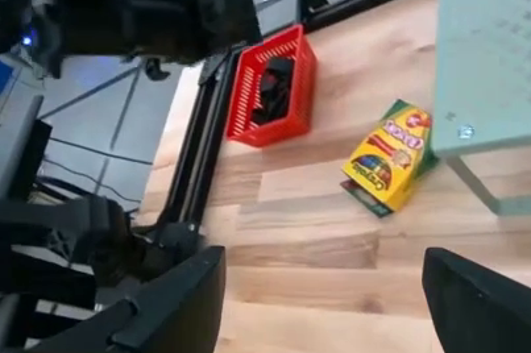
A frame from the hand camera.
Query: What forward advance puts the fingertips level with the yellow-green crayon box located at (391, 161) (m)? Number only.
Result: 0.318
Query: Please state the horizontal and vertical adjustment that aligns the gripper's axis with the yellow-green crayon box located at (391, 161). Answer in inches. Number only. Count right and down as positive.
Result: [3.8, 2.7]
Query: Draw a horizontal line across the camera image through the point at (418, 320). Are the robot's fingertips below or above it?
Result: above
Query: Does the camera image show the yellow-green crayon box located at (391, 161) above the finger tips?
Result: yes
